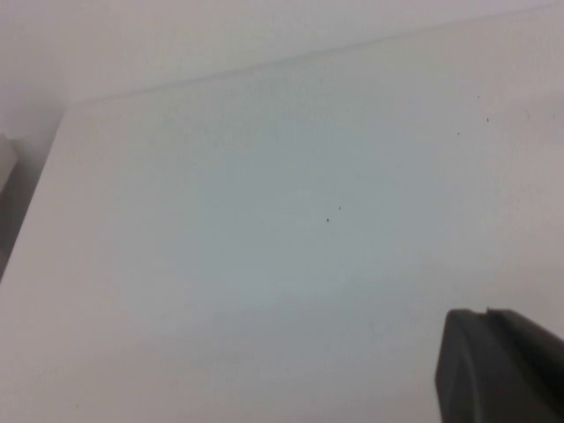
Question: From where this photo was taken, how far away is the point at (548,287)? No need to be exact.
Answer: 30 cm

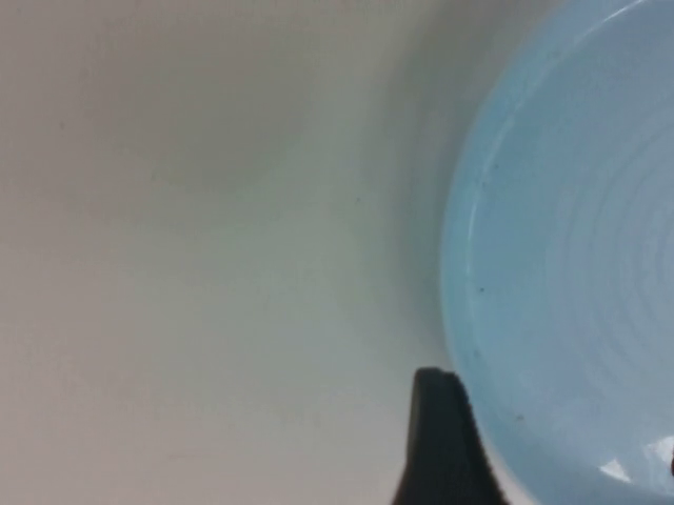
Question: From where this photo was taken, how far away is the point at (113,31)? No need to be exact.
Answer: 20 cm

